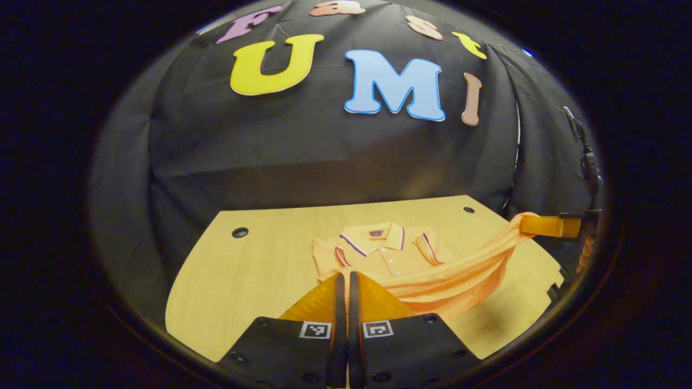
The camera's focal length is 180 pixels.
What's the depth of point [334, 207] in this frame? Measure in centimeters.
Somewhere near 66.0 cm.

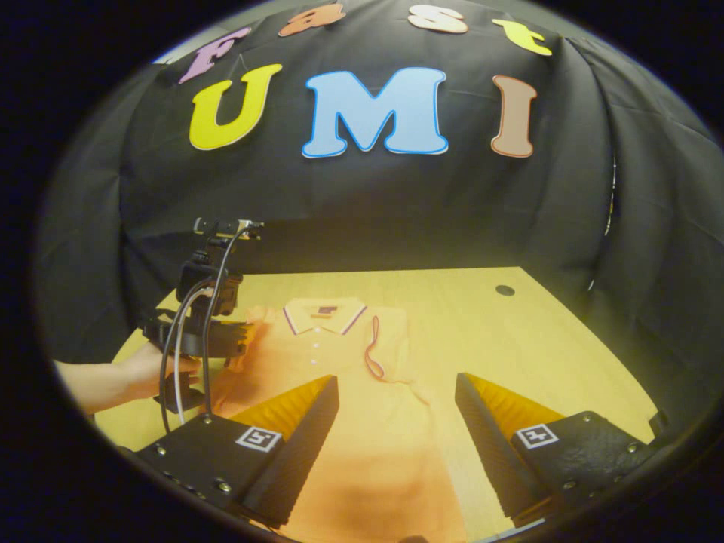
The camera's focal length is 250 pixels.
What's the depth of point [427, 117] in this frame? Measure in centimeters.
Somewhere near 45.1 cm.

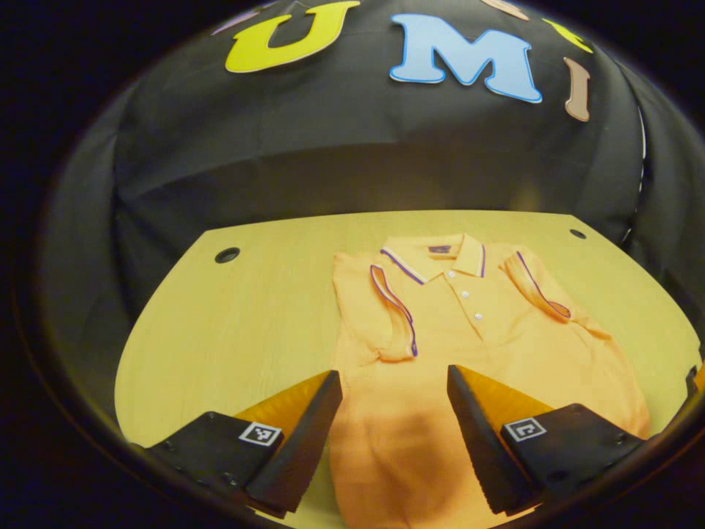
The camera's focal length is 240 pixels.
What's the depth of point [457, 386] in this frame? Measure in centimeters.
Somewhere near 10.5 cm.

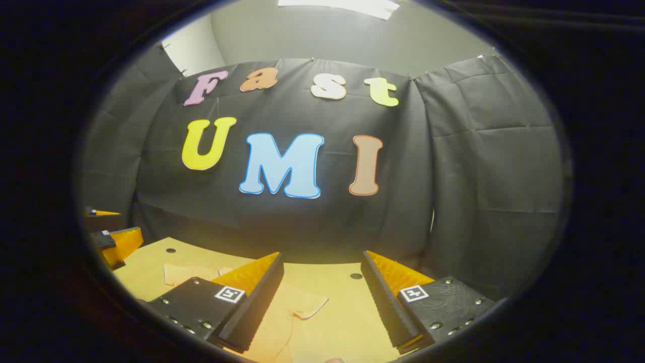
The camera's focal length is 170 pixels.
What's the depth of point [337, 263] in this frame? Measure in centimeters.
Somewhere near 69.0 cm.

